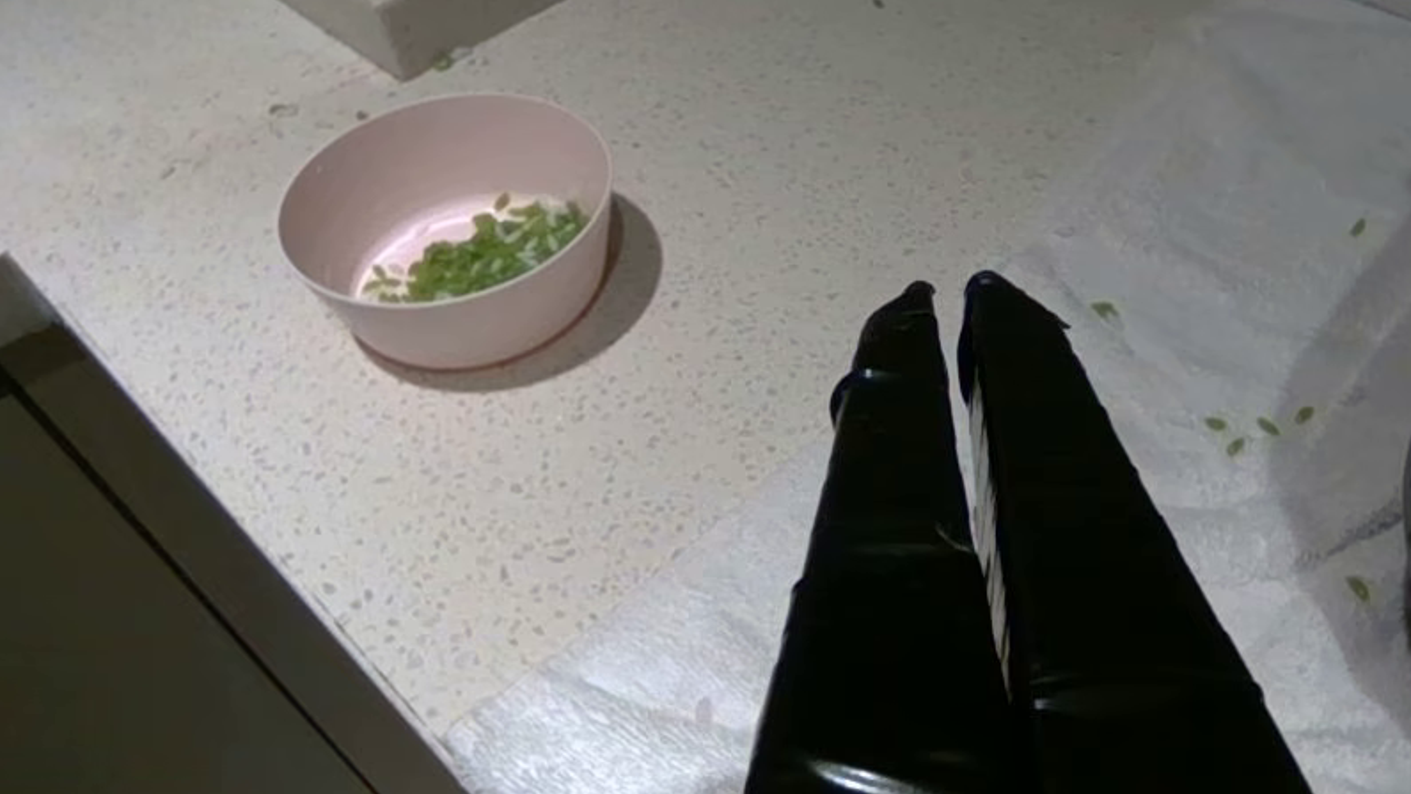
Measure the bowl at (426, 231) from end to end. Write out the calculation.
Real size ~ 12.0 cm
Endpoints: (279, 231), (609, 231)
Size in the image = 609 - 279 = 330 px
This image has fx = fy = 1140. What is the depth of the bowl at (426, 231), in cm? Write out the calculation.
Depth = focal length * real size / size in the image = 1140 * 12.0 / 330 = 41.5 cm
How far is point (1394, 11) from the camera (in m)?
0.528
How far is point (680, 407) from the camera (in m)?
0.403
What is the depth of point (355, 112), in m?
0.523
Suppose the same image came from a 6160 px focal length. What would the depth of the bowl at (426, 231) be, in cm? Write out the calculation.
Depth = focal length * real size / size in the image = 6160 * 12.0 / 330 = 224.0 cm
